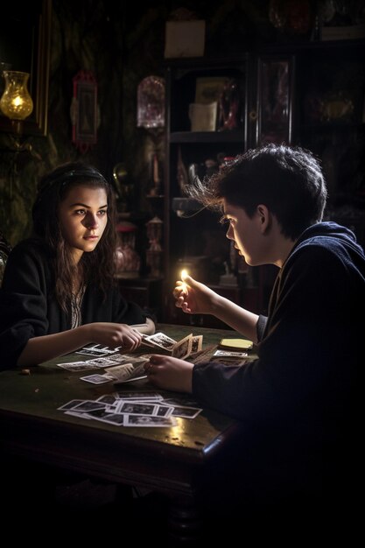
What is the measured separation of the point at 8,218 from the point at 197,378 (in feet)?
10.00

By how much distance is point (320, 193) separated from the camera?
1.89 meters

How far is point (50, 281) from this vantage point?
2535 mm

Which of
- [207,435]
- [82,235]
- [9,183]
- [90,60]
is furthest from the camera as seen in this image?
[90,60]

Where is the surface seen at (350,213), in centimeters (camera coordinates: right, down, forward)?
(131, -47, 471)

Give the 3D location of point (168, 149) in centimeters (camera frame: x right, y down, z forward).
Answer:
(-12, -104, 504)

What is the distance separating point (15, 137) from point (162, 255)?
174 cm

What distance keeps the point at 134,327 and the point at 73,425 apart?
47.0 inches

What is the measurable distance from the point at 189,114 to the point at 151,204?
94 cm

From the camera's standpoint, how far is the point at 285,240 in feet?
6.14

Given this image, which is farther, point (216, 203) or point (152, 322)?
point (152, 322)

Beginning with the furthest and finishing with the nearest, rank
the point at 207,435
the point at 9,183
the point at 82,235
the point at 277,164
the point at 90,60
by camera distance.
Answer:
the point at 90,60, the point at 9,183, the point at 82,235, the point at 277,164, the point at 207,435

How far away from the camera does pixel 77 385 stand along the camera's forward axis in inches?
73.1

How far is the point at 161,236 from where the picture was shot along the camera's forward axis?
5.36 metres

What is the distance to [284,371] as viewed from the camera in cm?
150

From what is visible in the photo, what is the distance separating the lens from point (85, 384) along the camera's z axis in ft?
6.12

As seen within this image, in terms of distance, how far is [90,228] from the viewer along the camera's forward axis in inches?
99.8

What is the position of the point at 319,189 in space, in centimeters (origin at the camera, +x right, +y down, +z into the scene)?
(43, -26, 189)

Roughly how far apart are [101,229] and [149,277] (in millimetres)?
2667

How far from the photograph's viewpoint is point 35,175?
15.1 ft

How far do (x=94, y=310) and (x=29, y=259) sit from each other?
42 cm

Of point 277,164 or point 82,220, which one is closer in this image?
point 277,164

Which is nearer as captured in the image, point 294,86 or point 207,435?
point 207,435
